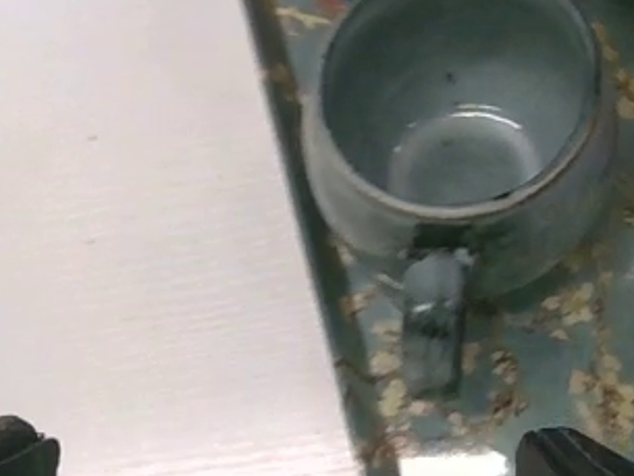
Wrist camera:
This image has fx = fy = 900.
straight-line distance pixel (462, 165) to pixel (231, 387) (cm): 11.8
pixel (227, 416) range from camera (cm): 32.9
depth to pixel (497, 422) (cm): 30.7
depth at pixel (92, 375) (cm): 34.2
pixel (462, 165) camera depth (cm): 33.3
